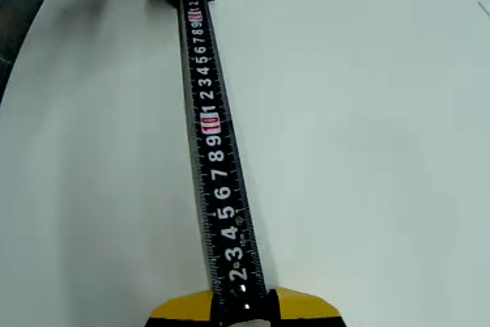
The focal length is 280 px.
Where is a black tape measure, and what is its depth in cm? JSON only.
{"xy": [230, 243], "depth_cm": 11.7}
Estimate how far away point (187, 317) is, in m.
0.082
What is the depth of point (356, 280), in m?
0.124
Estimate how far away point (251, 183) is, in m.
0.146
